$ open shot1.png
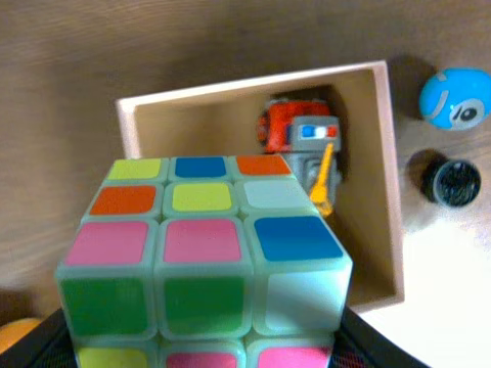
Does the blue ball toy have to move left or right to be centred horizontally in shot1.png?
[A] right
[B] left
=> B
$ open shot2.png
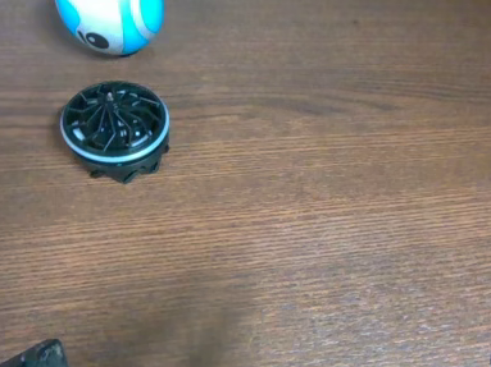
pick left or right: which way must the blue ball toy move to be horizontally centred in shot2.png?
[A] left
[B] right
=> B
